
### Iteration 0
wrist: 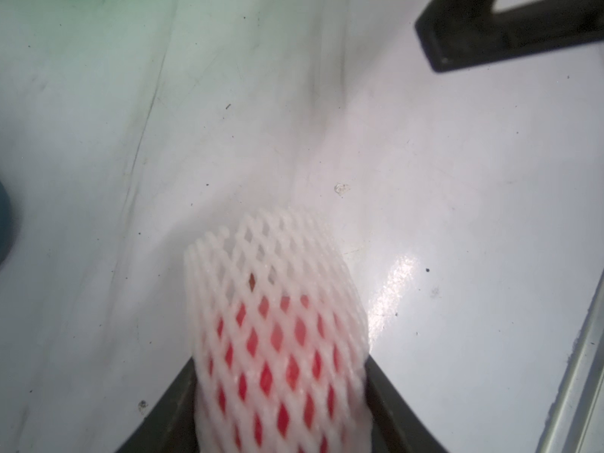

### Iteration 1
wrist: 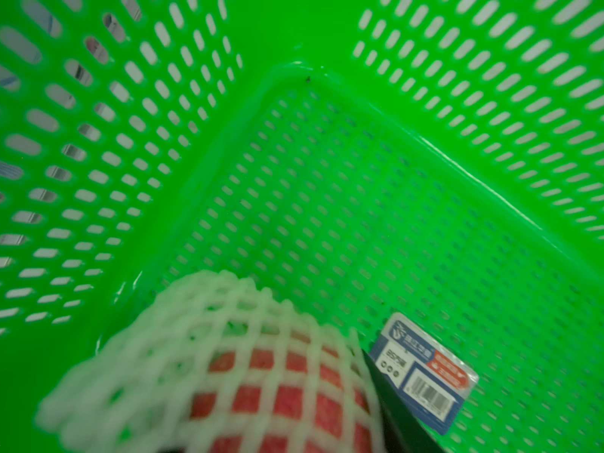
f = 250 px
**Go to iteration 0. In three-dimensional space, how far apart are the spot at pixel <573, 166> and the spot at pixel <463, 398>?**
~0.182 m

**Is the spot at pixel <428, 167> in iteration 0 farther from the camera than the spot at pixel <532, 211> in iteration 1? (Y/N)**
Y

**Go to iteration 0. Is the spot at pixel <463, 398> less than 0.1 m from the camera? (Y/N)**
N

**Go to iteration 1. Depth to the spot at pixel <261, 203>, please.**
~0.128 m

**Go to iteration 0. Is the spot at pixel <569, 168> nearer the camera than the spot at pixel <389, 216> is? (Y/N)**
N

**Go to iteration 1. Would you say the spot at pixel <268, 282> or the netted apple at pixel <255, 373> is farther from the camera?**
The spot at pixel <268, 282>

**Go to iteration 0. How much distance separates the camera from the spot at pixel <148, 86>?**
~0.156 m

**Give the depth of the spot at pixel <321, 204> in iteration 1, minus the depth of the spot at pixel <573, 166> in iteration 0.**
-0.075 m

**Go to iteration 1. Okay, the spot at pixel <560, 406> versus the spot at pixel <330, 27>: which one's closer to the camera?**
The spot at pixel <330, 27>

